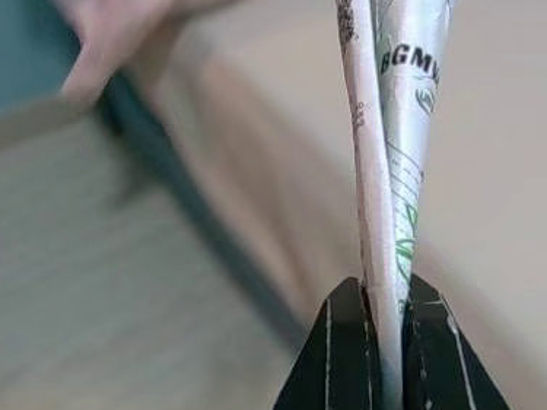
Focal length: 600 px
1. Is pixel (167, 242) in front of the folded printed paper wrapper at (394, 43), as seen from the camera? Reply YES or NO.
NO
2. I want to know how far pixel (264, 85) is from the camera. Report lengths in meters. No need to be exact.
Around 0.48 m
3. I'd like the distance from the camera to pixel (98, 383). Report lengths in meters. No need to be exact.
Around 0.86 m
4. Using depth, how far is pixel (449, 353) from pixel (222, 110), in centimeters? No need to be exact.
Around 47 cm
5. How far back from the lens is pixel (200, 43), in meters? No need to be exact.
Around 0.53 m
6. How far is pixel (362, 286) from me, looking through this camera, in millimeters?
Around 87 mm
